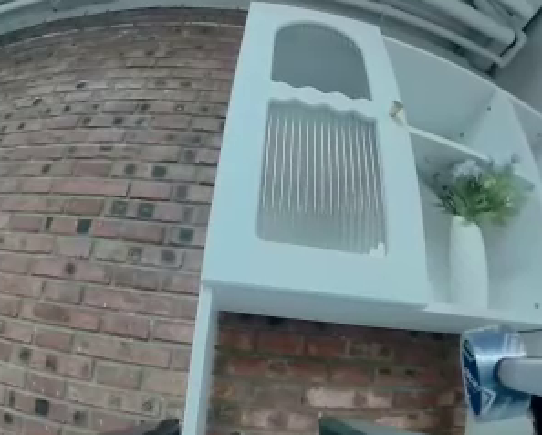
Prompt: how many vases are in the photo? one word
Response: one

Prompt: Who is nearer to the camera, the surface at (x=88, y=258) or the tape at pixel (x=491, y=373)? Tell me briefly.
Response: The tape at pixel (x=491, y=373), by the look of it.

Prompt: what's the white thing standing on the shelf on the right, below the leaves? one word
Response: vase

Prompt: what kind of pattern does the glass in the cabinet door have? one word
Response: ribbed

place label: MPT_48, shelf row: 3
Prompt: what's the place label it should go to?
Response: MPT_48

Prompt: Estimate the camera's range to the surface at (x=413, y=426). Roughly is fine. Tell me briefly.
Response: Looks like 545 mm.

